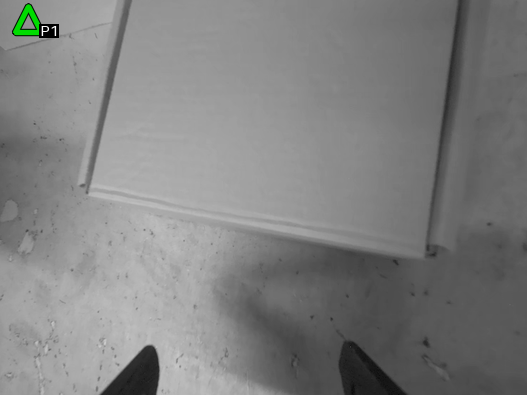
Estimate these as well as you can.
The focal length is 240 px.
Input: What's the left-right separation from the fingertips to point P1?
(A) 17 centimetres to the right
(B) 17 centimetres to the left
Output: (B) 17 centimetres to the left
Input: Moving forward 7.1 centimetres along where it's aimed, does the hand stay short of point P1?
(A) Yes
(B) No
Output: (A) Yes
